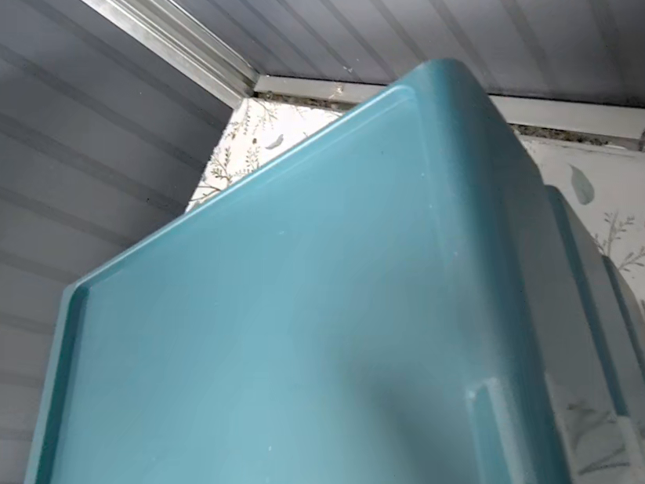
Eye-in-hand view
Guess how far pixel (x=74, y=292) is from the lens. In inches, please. 9in
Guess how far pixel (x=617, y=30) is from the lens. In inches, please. 11in
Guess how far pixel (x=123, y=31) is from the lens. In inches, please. 24in
